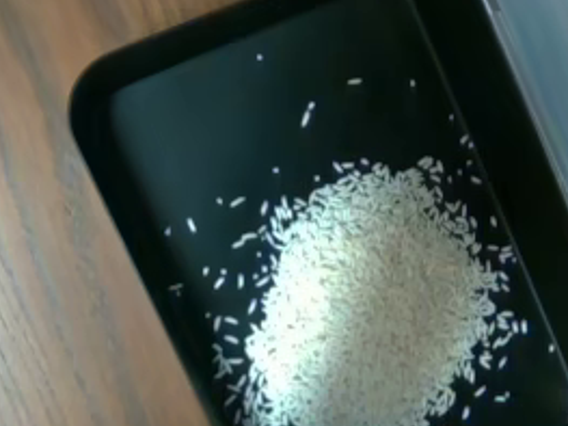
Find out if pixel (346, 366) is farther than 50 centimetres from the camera No
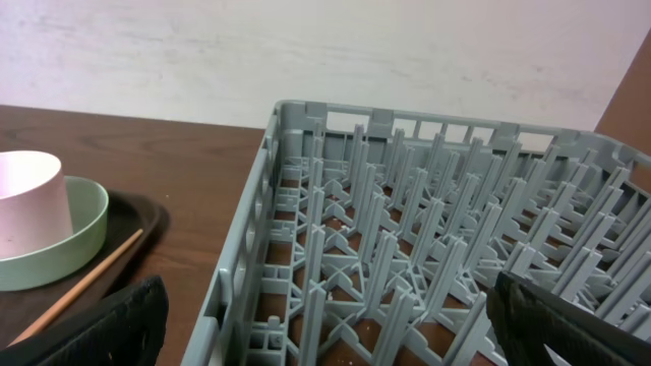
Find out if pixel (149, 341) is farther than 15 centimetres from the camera No
